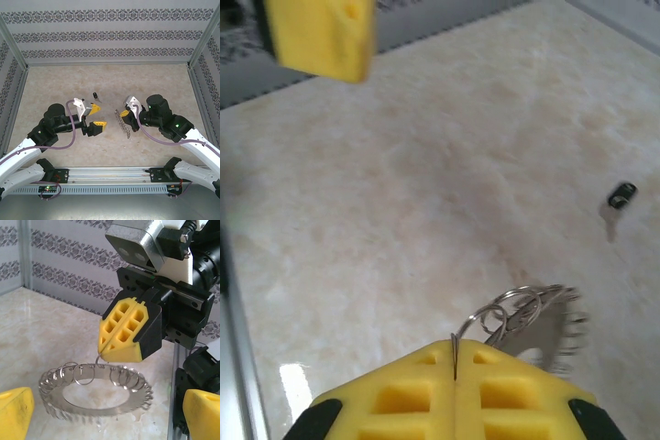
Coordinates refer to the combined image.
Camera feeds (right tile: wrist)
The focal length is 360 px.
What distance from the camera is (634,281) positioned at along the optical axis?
0.363m

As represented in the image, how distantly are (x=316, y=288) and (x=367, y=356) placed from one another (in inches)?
3.93

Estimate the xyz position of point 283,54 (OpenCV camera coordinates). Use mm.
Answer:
(-64, -68, 150)

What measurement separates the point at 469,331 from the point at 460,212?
0.477ft

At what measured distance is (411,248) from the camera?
41.5 cm

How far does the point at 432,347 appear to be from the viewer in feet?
0.278

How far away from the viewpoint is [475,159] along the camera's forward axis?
1.592 ft

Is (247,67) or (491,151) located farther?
(247,67)

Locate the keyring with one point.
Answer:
[556,321]

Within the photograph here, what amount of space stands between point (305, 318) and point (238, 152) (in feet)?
0.992

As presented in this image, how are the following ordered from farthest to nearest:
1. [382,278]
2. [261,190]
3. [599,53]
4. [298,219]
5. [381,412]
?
[599,53], [261,190], [298,219], [382,278], [381,412]

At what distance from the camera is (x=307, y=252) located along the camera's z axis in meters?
0.424

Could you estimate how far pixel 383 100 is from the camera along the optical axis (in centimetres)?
58.1

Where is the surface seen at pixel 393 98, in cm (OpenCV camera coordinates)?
(-7.4, -19.4, 58.1)

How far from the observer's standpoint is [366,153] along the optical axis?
512mm

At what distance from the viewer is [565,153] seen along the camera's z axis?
1.561 feet

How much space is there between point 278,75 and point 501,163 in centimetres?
46.7

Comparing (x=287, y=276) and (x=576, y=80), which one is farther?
(x=576, y=80)
